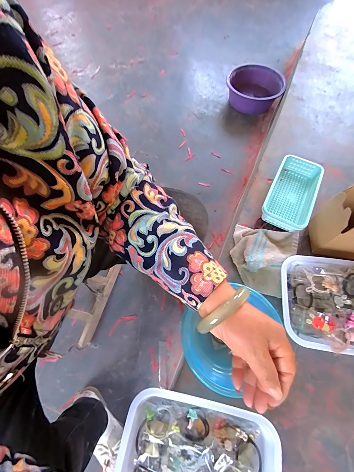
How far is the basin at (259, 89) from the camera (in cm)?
112.1
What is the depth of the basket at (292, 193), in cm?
69.6
